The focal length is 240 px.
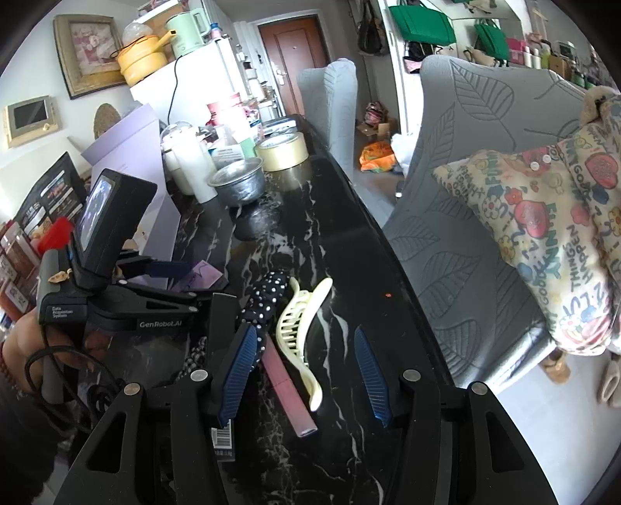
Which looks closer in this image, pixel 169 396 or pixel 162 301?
pixel 169 396

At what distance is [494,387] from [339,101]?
593 millimetres

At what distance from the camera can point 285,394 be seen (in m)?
0.143

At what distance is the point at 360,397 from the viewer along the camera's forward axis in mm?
142

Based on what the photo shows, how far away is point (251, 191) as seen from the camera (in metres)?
0.339

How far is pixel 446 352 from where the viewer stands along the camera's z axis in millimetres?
284

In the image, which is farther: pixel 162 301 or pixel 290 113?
pixel 290 113

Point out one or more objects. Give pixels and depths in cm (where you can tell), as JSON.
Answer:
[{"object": "card box", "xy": [202, 276], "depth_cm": 24.5}, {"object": "patterned cushion", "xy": [543, 232]}, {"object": "pink tube", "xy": [287, 392], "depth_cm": 14.4}, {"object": "polka-dot accessory", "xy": [268, 299], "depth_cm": 18.7}]

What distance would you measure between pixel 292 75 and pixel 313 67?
347 millimetres

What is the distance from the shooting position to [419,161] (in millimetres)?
374

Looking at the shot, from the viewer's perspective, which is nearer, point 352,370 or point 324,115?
point 352,370

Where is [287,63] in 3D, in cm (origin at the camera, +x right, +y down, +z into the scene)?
(-27.3, -302.2, 263.2)

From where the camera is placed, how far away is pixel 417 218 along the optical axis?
38.4cm

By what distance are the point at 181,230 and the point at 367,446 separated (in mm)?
397

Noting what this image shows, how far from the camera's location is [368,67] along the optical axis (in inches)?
79.39

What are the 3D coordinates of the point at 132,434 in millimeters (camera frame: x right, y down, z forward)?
(-50, 49, 43)

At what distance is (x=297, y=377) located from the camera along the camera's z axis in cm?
16.1

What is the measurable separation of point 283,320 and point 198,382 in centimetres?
10.7
